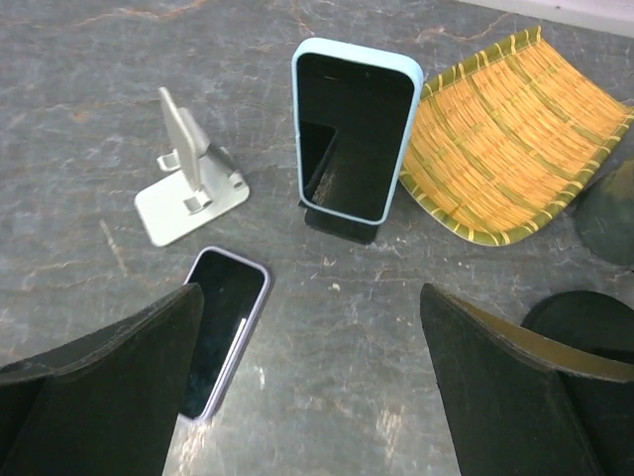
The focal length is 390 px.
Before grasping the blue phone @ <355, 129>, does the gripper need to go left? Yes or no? No
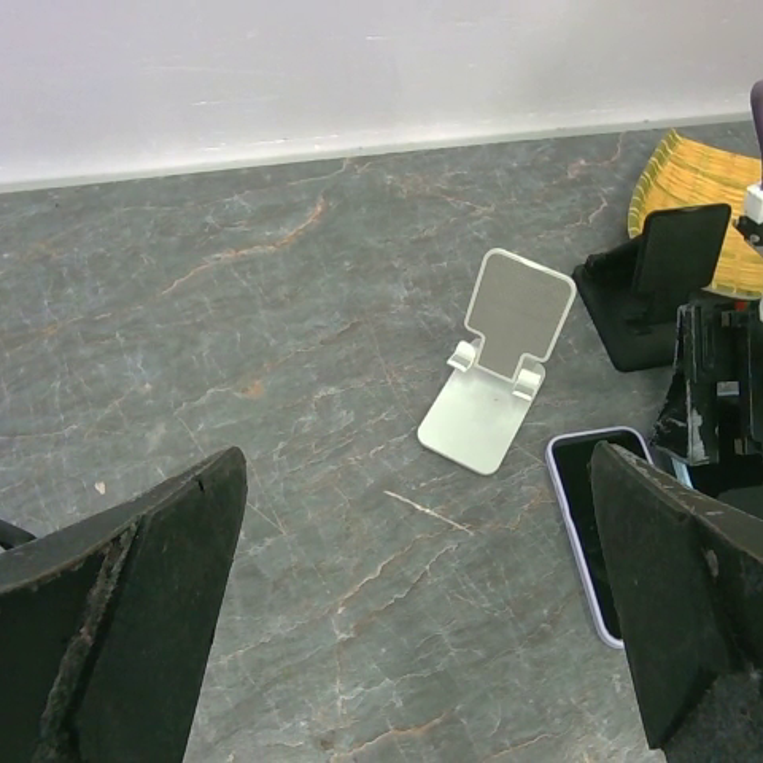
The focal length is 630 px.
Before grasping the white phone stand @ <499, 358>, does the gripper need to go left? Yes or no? No
